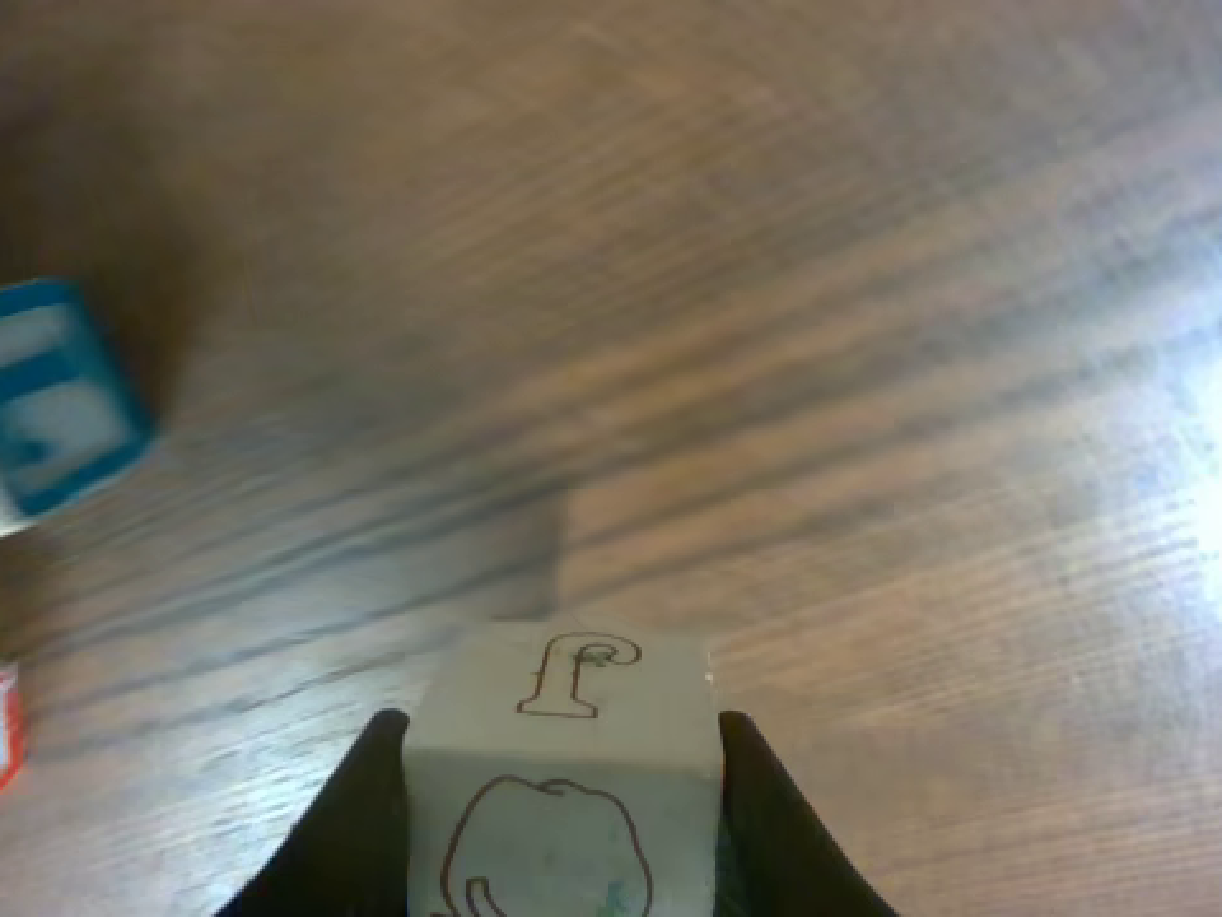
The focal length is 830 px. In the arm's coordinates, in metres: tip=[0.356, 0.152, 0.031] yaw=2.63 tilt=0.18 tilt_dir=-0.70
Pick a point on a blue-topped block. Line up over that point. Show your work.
Blue-topped block: at (3, 342)
Going straight down, the gripper lands at: (606, 579)
Error right in the image ≈ -0.082 m
Error up in the image ≈ 0.039 m
Image right, in the arm's axes = (cos(yaw), sin(yaw)) = (cos(2.63), sin(2.63)) = (-0.872, 0.490)
Image up, in the arm's axes = (-sin(yaw), cos(yaw)) = (-0.490, -0.872)
Move = error right × image right + error up × image up = -0.082 × (-0.872, 0.490) + 0.039 × (-0.490, -0.872) = (0.052, -0.074) m
Goal = tip + move = (0.356, 0.152) + (0.052, -0.074) = (0.408, 0.078) m
Distance to move = √(0.052² + (-0.074)²) = 0.090 m
Lined up to begin with (within 0.02 m)? 0.090 ≥ 0.02, so no
